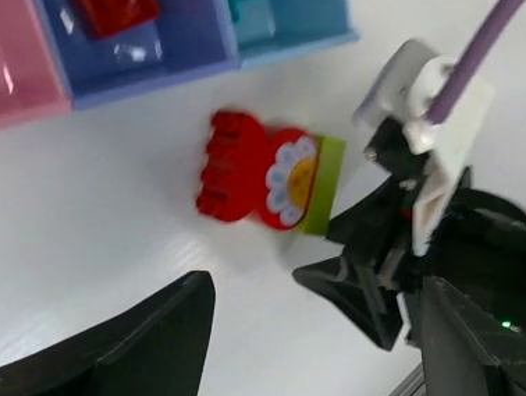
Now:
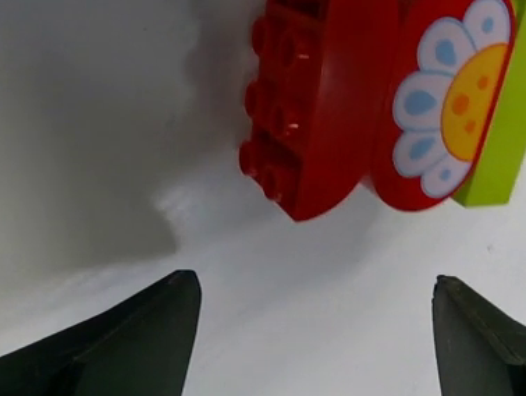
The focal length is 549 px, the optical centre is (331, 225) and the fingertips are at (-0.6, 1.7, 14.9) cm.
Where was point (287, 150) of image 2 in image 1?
[219, 192]
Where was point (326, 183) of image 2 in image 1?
[236, 207]
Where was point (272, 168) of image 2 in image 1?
[212, 200]
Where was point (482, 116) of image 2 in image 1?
[307, 189]
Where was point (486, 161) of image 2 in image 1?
[311, 211]
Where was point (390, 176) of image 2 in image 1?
[265, 210]
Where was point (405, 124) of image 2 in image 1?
[271, 186]
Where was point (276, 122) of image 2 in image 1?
[215, 182]
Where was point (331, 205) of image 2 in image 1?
[239, 218]
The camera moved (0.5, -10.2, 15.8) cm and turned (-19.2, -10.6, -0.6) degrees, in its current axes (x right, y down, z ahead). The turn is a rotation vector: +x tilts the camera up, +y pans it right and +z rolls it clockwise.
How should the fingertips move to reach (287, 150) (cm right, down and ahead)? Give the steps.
Match in image 1: (219, 192)
Lens distortion: small
Without the rotation = (219, 192) rotated by (19.2, 10.6, 0.6) degrees = (320, -2)
Parallax in y = -2 − 150 = -152 px
Pixels from centre = -2 − 225 = -227 px
Depth = (focal length × move down − pixels from centre × move ahead) ÷ parallax = (549 × (-10.2) − (-227) × 15.8) ÷ (-152) = (-5599.8 − (-3586.6)) ÷ (-152) = -2013.2 ÷ (-152) = 13.2 cm
Right of the camera = (x − centre x) × depth ÷ focal length = (287 − 331) × 13.2 ÷ 549 = -1.1 cm
Down from the camera = (y − centre y) × depth ÷ focal length = (150 − 225) × 13.2 ÷ 549 = -1.8 cm
Offset = (right, down, depth) − fingertips = (-1.1, -1.8, 13.2) − (-0.6, 1.7, 14.9) = (-0.5, -3.5, -1.7) cm
Would the fingertips close on that exact spot? no
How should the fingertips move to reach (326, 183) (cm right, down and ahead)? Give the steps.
Match in image 1: (236, 207)
Lens distortion: small
Without the rotation = (236, 207) rotated by (19.2, 10.6, 0.6) degrees = (338, 14)
Parallax in y = 14 − 183 = -169 px
Pixels from centre = 14 − 225 = -211 px
Depth = (focal length × move down − pixels from centre × move ahead) ÷ parallax = (549 × (-10.2) − (-211) × 15.8) ÷ (-169) = (-5599.8 − (-3333.8)) ÷ (-169) = -2266 ÷ (-169) = 13.4 cm
Right of the camera = (x − centre x) × depth ÷ focal length = (326 − 331) × 13.4 ÷ 549 = -0.1 cm
Down from the camera = (y − centre y) × depth ÷ focal length = (183 − 225) × 13.4 ÷ 549 = -1.0 cm
Offset = (right, down, depth) − fingertips = (-0.1, -1.0, 13.4) − (-0.6, 1.7, 14.9) = (0.5, -2.7, -1.5) cm
Would the fingertips close on that exact spot? no
